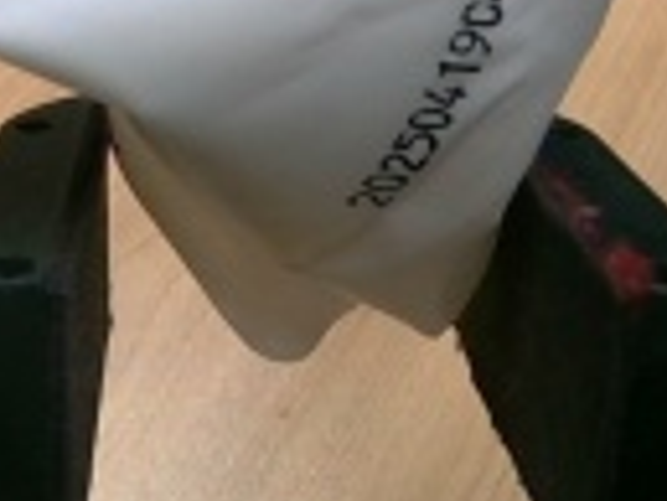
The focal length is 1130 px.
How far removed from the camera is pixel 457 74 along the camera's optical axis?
0.07 meters

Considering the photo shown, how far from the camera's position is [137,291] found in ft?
0.71

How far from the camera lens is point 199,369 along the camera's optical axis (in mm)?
202

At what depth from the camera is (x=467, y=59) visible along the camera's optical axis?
0.07 metres

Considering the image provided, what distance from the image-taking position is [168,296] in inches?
8.43

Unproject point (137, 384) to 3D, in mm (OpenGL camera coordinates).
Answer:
(-35, -23, -198)

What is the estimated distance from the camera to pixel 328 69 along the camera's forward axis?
63 millimetres

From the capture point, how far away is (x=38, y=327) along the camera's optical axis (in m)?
0.07

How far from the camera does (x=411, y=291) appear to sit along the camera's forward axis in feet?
0.29

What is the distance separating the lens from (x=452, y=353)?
0.21 metres
